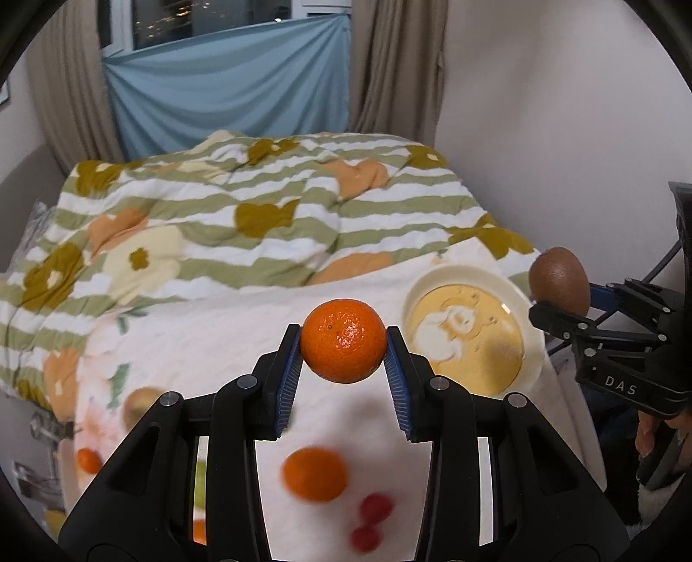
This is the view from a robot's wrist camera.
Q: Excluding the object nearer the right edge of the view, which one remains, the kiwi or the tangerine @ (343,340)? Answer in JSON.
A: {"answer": "the tangerine"}
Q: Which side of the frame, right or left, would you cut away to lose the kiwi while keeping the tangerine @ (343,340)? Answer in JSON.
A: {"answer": "right"}
